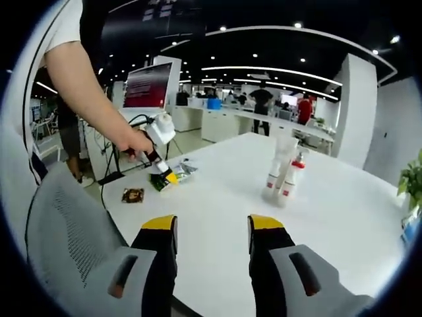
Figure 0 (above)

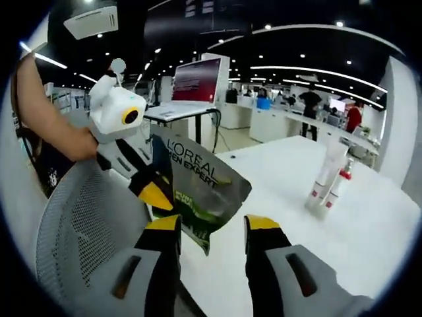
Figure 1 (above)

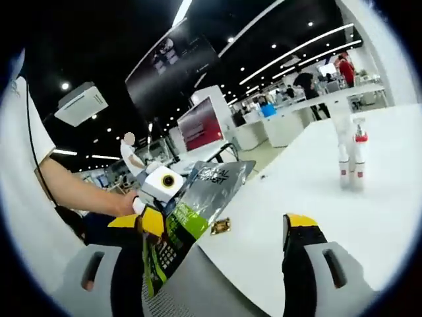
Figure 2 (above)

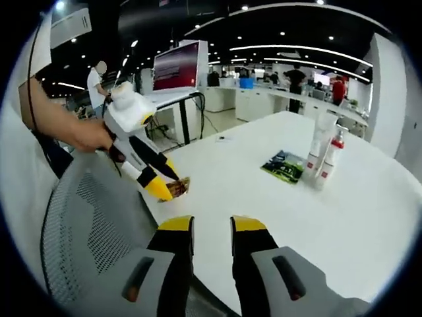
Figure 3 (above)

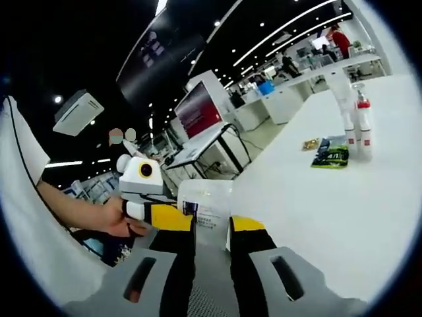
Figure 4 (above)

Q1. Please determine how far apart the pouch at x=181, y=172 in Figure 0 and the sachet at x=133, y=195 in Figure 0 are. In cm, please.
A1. 17.3 cm

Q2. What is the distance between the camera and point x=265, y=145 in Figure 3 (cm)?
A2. 52.0 cm

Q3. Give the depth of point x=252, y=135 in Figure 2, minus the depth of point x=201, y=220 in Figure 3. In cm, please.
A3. 351.4 cm

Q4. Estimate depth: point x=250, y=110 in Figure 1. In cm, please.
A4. 374.4 cm

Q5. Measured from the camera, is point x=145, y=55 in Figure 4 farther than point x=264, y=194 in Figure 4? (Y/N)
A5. Y

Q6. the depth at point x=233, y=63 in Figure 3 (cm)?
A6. 473.6 cm

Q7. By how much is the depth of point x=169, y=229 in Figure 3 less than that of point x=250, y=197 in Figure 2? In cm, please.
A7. 38.4 cm

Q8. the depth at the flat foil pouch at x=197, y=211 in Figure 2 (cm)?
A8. 12.2 cm

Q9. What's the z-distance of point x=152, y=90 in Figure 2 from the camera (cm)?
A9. 67.8 cm

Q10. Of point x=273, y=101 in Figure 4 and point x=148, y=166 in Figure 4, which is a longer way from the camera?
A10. point x=273, y=101 in Figure 4

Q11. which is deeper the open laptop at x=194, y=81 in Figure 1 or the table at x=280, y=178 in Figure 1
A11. the open laptop

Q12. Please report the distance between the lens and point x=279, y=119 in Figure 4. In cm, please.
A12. 271.6 cm

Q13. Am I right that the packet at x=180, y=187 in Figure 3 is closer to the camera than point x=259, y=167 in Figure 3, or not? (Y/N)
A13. Y

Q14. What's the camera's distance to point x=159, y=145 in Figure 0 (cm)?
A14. 33.8 cm

